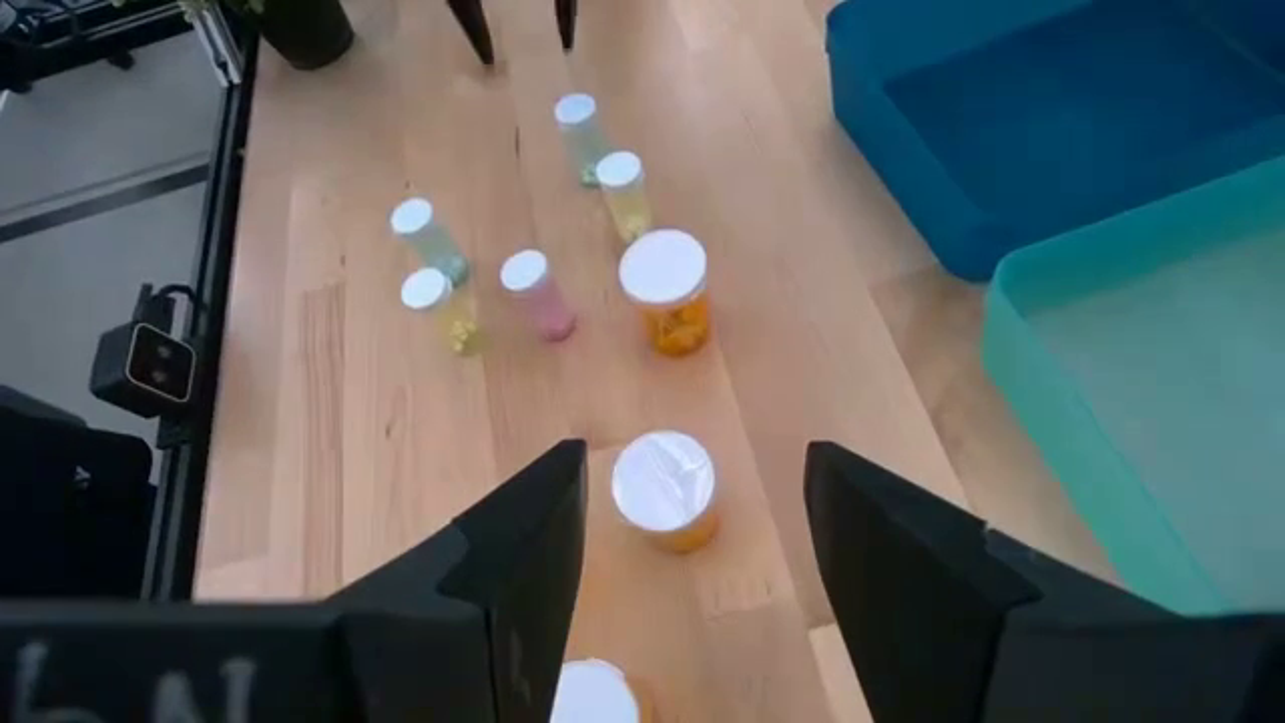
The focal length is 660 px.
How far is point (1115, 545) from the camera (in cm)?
28.6
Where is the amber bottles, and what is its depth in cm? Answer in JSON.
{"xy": [663, 489], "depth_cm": 28.3}
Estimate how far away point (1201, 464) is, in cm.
30.8
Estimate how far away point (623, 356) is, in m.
0.392
